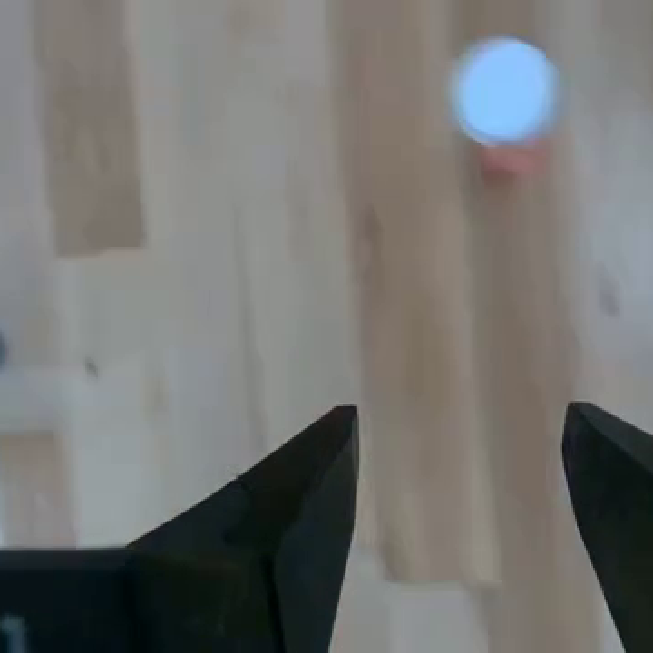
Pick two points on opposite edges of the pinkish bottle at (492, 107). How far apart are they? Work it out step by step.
Real size ≈ 2.8 cm
Edges: (452, 107), (559, 107)
Size in the image = 559 - 452 = 107 px
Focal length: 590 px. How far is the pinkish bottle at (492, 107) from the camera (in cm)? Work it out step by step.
Depth = focal length * real size / size in the image = 590 * 2.8 / 107 = 15.4 cm
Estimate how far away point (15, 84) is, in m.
0.257
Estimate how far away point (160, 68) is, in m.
0.243
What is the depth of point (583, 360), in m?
0.214
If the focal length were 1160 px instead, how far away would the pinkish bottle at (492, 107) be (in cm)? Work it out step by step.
Depth = focal length * real size / size in the image = 1160 * 2.8 / 107 = 30.4 cm
